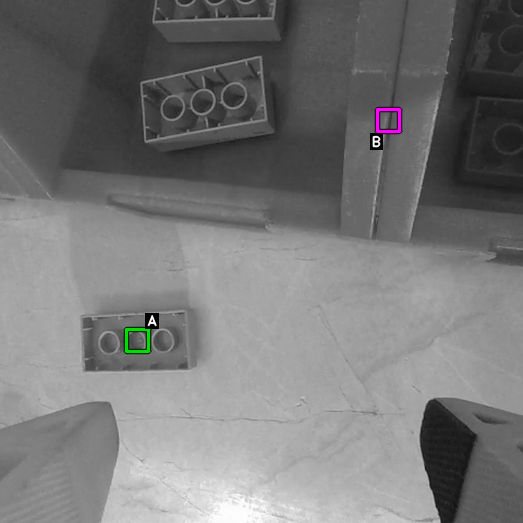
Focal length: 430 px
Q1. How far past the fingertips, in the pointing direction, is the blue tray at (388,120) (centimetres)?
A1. around 5.3 cm

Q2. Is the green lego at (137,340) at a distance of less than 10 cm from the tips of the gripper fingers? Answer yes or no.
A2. no

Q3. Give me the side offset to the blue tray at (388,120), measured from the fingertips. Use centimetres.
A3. 3.2 cm to the right

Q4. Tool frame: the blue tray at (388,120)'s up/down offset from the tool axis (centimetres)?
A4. 5.6 cm up

